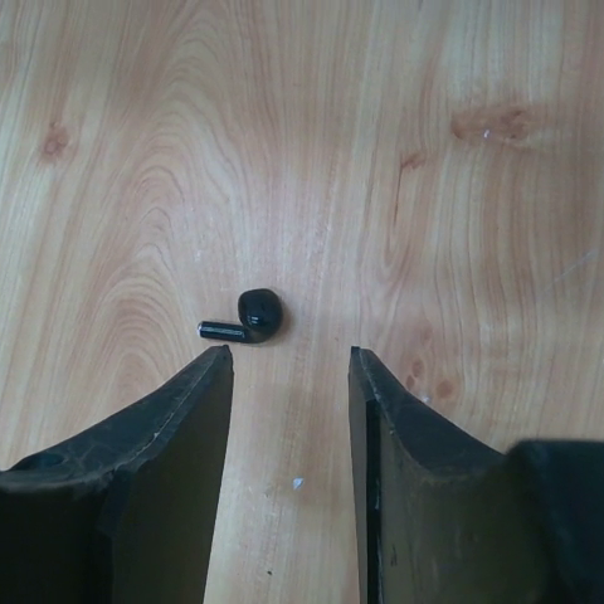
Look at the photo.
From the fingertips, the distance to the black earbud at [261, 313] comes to 4 centimeters.
